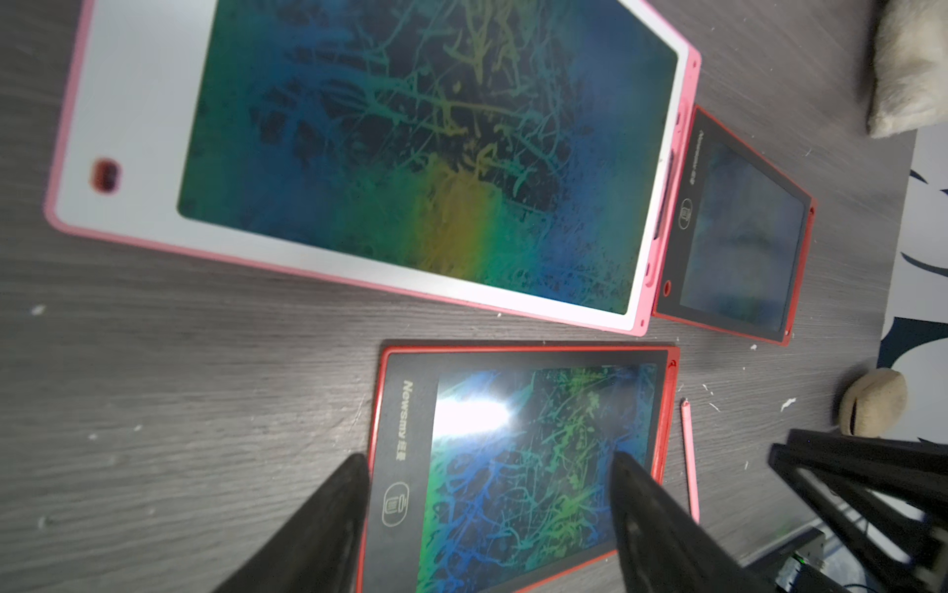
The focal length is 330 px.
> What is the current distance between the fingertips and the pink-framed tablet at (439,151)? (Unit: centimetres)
12.5
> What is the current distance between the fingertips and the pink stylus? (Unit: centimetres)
24.3
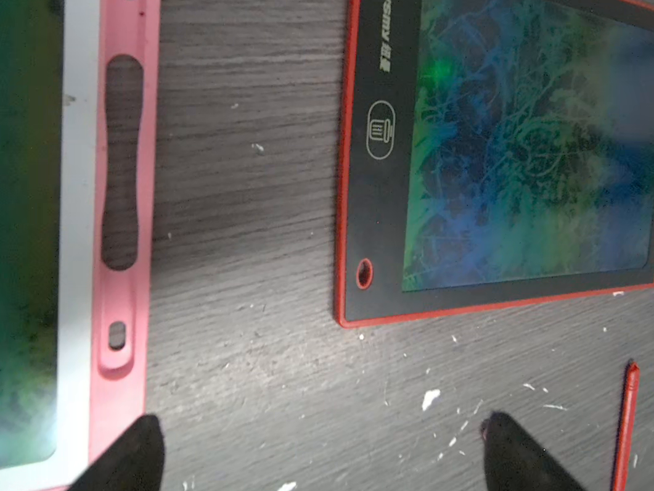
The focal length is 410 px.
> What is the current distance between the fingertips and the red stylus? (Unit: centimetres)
24.8
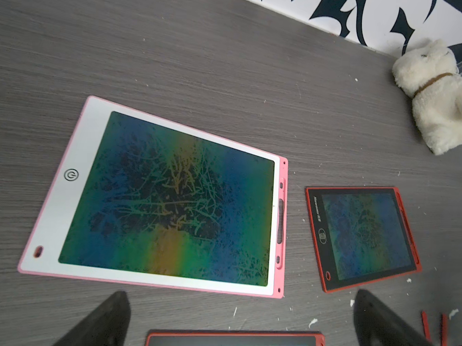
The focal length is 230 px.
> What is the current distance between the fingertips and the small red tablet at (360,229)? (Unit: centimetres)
35.8
